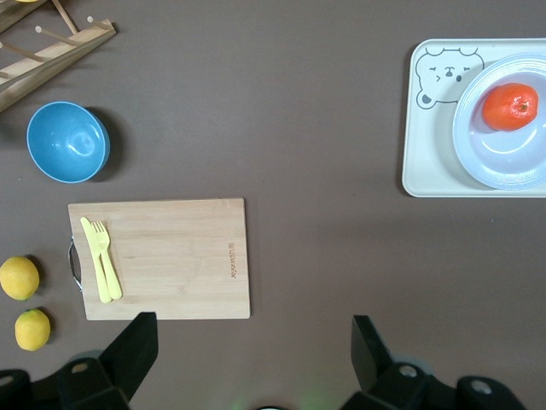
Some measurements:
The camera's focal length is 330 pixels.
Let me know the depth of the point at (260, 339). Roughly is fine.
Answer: 67 cm
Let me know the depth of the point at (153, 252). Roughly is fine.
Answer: 63 cm
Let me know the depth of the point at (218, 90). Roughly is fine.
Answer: 58 cm
